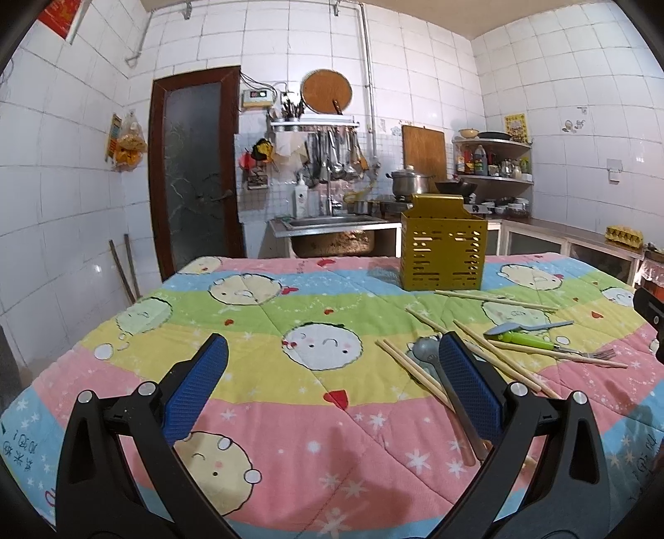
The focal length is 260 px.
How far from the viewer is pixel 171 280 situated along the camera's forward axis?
1.550 ft

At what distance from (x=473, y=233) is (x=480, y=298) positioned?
0.364 feet

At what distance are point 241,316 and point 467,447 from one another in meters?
0.32

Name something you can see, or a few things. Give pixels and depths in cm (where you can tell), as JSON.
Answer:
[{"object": "dark door", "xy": [193, 174], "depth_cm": 142.8}, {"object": "sink", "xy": [332, 222]}, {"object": "quilt-covered table", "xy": [266, 398], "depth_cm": 20.3}, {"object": "gold slotted utensil holder", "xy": [443, 249], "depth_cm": 40.6}, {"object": "metal spoon", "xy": [428, 353], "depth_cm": 25.1}]

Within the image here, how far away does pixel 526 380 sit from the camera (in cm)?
18.0

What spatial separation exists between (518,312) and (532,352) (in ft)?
0.33

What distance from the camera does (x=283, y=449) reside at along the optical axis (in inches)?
5.96

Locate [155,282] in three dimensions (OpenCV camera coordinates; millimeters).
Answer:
(-1244, 130, 1493)

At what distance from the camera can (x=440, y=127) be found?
1821 millimetres

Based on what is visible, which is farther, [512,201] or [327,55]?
[512,201]

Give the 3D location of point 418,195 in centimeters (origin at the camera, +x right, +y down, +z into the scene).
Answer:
(16.3, -12.9, 45.6)

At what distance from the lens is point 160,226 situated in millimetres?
1435

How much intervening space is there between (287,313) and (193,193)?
1485 mm

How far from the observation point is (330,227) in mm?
1161

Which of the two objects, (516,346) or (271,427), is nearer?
(271,427)

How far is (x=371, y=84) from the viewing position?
5.062 ft

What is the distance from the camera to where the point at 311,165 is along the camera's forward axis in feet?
5.16

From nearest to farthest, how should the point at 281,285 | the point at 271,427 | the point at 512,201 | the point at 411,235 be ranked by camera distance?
the point at 271,427 → the point at 411,235 → the point at 281,285 → the point at 512,201
